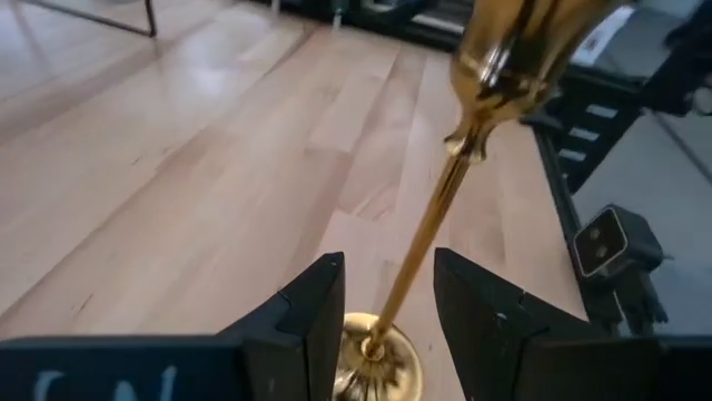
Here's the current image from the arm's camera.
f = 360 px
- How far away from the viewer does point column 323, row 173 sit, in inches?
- About 12.4 in
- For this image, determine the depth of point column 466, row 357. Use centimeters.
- About 8.2 cm
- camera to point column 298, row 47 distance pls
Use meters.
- About 0.498 m
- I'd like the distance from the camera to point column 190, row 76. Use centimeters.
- About 39.0 cm
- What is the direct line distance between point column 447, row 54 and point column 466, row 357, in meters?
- About 0.595 m
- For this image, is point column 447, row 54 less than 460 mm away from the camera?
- No
